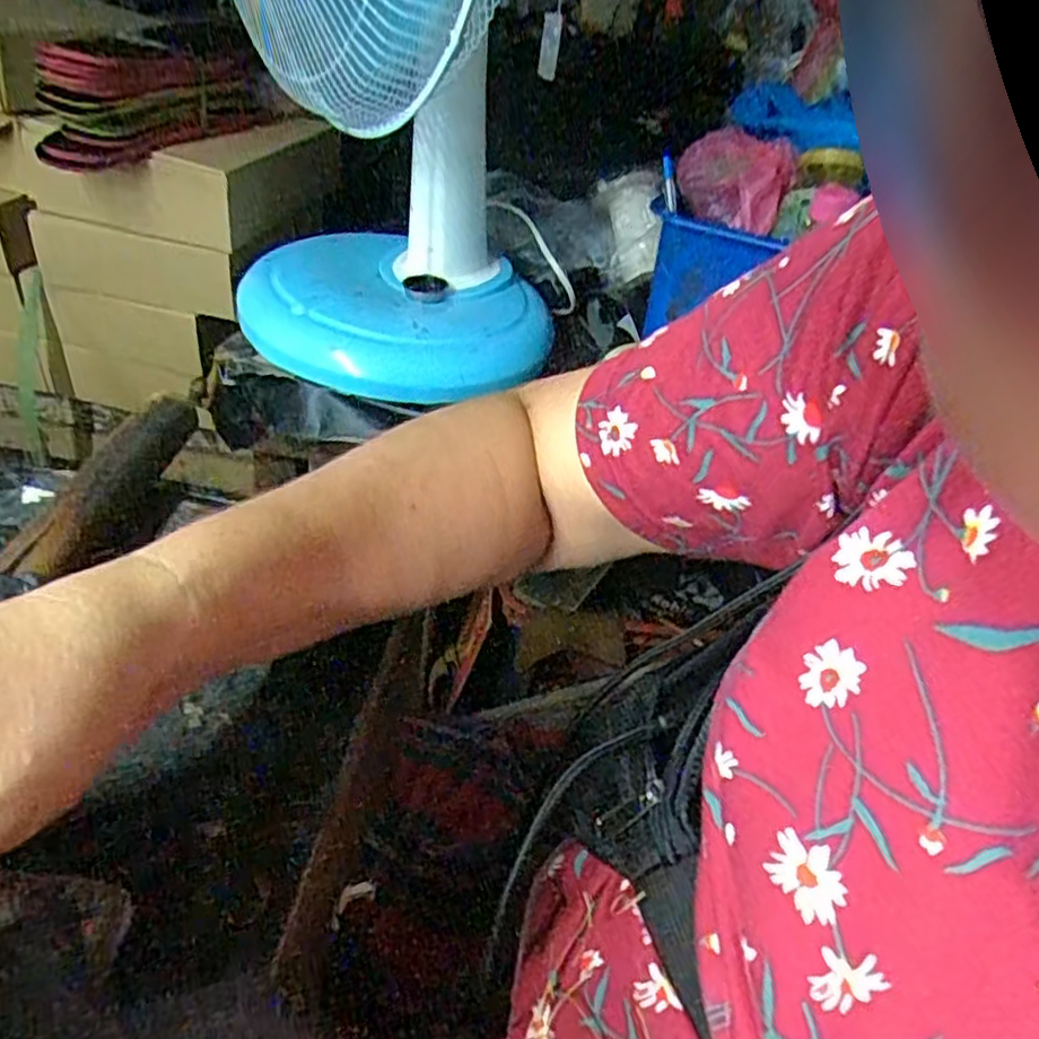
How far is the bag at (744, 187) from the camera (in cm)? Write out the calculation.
Opposite edges: (677, 160), (790, 189)
True size ≈ 10.4 cm
Apparent size = √((790 - 677)² + (189 - 160)²) = 117 px
Focal length ≈ 770 px
Depth = focal length × true size / apparent size = 770 × 10.4 / 117 = 68.4 cm
